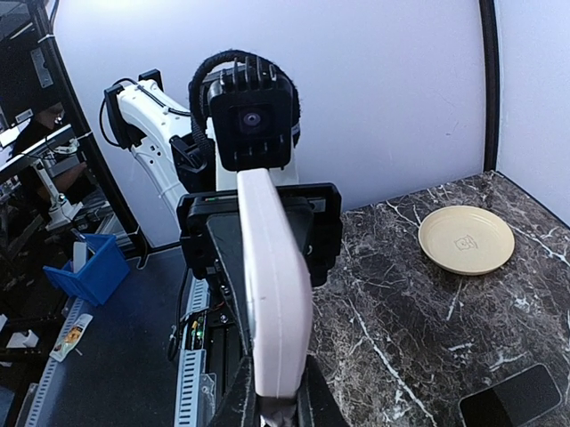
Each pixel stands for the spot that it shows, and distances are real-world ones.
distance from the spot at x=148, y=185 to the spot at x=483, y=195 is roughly 32.3 inches
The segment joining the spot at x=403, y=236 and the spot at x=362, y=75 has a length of 14.3 inches.
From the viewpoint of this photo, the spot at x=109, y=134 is 24.2 inches away.
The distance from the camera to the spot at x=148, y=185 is 27.5 inches.
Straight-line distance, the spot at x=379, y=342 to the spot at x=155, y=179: 17.5 inches.
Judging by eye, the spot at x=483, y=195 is 24.8 inches from the camera.
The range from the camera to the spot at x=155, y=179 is 18.9 inches.
